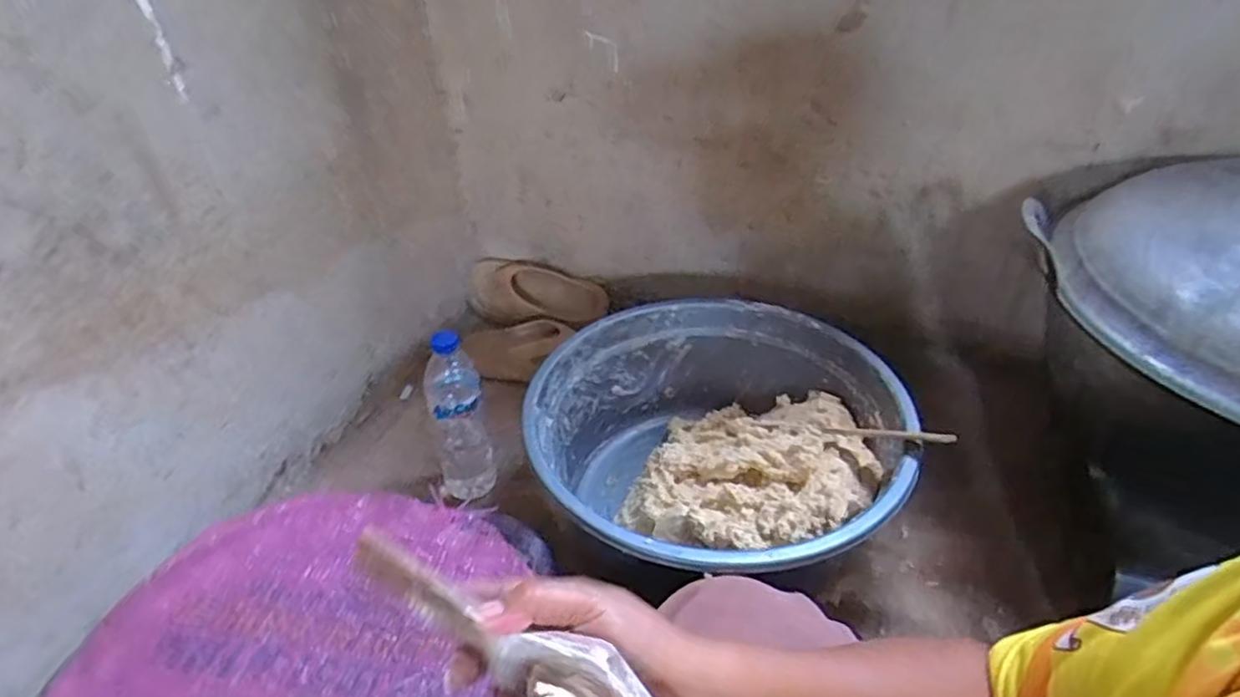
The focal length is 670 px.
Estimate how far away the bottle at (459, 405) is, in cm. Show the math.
Endpoints: (441, 330), (474, 501)
Real size ≈ 21.3 cm
Size in the image = √((474 − 441)² + (501 − 330)²) = 174 px
Distance = focal length × real size / size in the image = 670 × 21.3 / 174 = 82.0 cm
